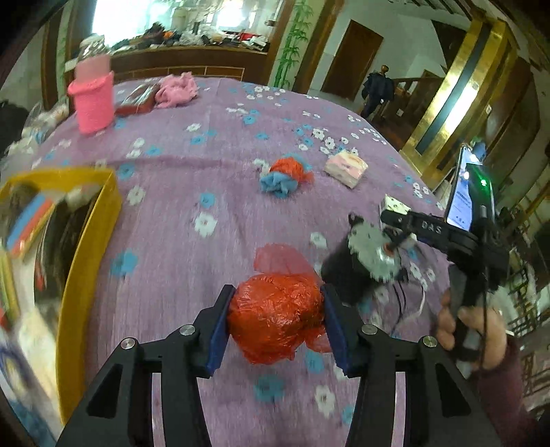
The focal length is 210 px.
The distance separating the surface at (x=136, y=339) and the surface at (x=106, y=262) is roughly 0.073 m.
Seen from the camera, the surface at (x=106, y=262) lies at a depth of 0.139 m.
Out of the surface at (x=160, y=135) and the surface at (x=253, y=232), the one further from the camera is the surface at (x=160, y=135).
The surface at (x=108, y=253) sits 0.144 m from the camera.
